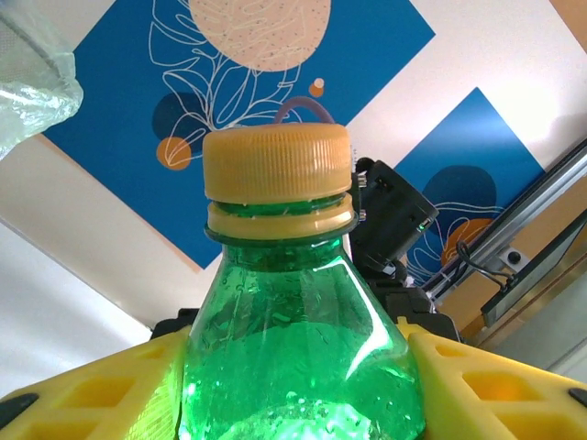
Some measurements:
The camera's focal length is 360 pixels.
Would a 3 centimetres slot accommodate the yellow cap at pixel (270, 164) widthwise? Yep
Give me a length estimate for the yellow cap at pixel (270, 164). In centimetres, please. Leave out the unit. 2.9
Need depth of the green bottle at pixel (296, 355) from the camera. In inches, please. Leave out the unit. 2.6
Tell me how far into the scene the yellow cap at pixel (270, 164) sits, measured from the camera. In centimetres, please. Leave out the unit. 6.4
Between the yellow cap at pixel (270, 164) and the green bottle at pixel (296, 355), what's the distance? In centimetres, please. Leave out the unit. 3.5
